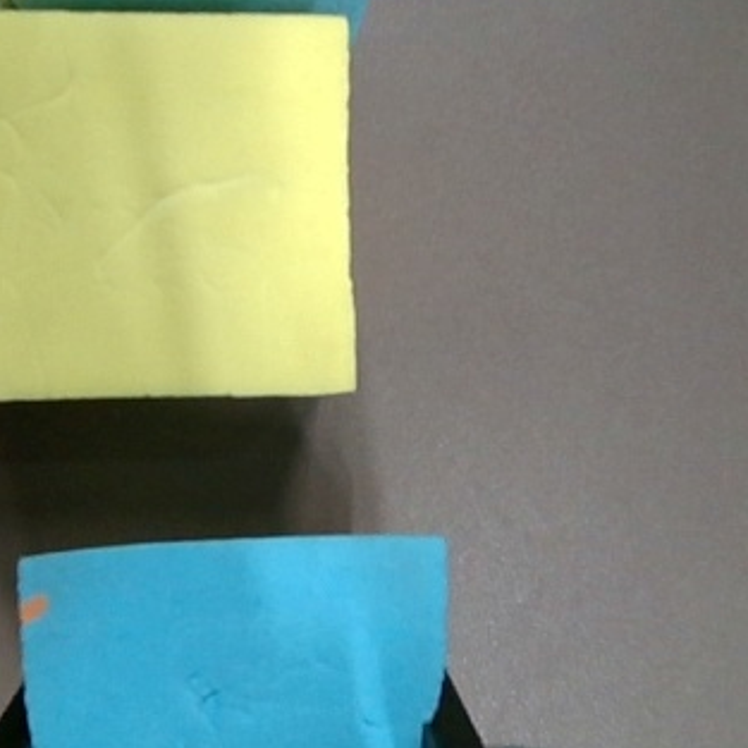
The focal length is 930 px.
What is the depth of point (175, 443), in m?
0.202
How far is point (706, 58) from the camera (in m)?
0.212
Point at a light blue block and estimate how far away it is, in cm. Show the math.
Position in the image: (233, 696)
Edges: (32, 730), (421, 730)
Size in the image = 421 - 32 = 389 px
Actual size ~ 5.4 cm
Depth = focal length * actual size / size in the image = 930 * 5.4 / 389 = 12.9 cm
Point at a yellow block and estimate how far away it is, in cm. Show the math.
Position in the image: (146, 161)
Edges: (147, 14), (153, 394)
Size in the image = sqrt((153 - 147)**2 + (394 - 14)**2) = 380 px
Actual size ~ 5.8 cm
Depth = focal length * actual size / size in the image = 930 * 5.8 / 380 = 14.2 cm
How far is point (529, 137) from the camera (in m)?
0.209
